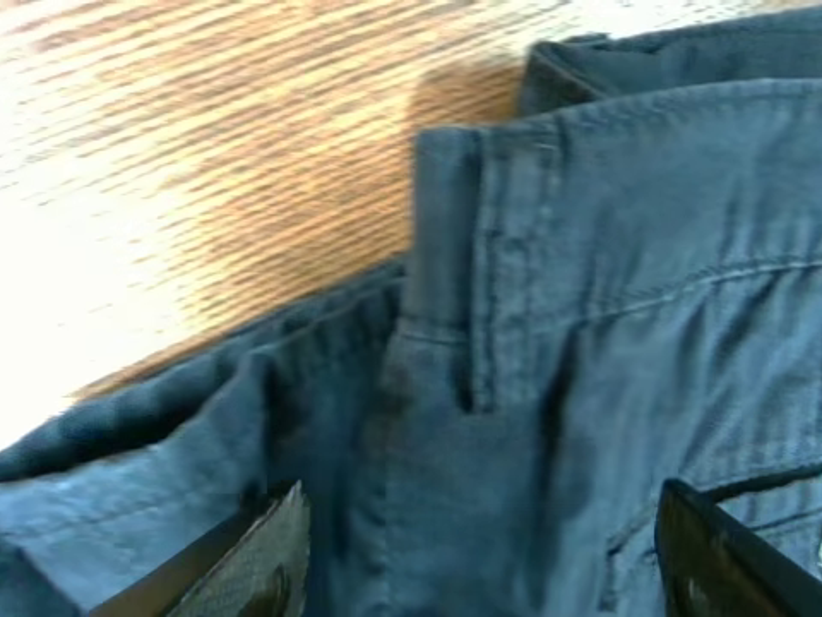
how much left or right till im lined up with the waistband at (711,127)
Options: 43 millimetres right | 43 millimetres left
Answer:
43 millimetres right
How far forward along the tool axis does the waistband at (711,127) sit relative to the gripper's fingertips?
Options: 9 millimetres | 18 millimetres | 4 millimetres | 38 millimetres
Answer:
38 millimetres
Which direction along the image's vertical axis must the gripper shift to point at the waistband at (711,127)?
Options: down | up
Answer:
up
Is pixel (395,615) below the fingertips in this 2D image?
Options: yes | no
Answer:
yes
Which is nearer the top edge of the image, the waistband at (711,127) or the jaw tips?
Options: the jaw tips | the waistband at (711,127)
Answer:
the waistband at (711,127)
